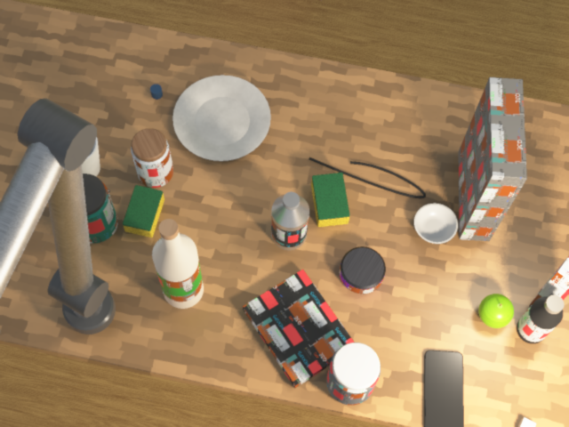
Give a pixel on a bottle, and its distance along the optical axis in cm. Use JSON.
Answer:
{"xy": [178, 266], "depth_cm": 155.1}

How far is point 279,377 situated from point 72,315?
39.2 cm

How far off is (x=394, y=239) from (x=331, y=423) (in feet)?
2.56

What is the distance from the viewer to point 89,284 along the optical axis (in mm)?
1569

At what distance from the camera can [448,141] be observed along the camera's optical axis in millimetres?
1885

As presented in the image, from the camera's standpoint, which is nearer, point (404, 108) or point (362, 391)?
point (362, 391)

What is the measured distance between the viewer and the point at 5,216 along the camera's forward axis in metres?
1.21

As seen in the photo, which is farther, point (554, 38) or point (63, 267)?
point (554, 38)

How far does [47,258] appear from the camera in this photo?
69.57 inches

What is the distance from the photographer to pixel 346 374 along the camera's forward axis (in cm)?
156.5

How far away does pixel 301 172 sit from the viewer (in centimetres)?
185.1

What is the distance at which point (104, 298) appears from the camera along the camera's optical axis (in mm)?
1639

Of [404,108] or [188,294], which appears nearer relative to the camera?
[188,294]

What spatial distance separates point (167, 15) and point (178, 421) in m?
1.25

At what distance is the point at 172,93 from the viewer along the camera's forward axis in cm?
191.6

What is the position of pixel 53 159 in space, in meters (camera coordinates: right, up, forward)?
(-0.303, 0.071, 1.224)

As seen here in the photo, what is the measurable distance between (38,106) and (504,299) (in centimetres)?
91.3

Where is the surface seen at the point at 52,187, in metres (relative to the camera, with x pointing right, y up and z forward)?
(-0.308, 0.035, 1.235)
